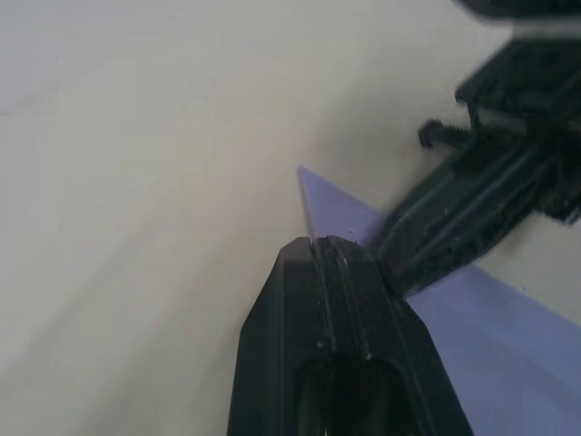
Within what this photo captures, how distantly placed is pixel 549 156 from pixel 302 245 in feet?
0.33

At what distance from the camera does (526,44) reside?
137 mm

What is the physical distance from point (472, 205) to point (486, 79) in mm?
56

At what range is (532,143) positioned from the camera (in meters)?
0.12

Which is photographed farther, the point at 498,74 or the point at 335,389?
the point at 498,74

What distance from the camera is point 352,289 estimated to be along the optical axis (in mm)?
65

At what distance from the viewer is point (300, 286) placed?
0.07 m

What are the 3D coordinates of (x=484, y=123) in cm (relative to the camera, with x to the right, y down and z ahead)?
(7.6, -3.7, 13.9)

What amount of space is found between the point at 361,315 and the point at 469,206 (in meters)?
0.08

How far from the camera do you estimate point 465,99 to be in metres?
0.14

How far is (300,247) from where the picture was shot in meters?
0.08

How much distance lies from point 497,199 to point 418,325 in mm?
83

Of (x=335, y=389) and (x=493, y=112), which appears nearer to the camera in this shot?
(x=335, y=389)

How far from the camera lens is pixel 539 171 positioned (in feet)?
0.41

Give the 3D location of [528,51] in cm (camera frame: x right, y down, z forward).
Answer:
(9.0, -6.3, 13.4)

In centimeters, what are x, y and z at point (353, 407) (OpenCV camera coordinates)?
(1.0, 3.1, 5.7)

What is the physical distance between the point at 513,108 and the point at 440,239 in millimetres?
56

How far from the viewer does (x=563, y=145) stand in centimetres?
12.3

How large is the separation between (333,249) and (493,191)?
0.08m

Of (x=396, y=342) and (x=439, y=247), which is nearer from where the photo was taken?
(x=396, y=342)

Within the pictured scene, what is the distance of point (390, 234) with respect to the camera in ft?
0.42
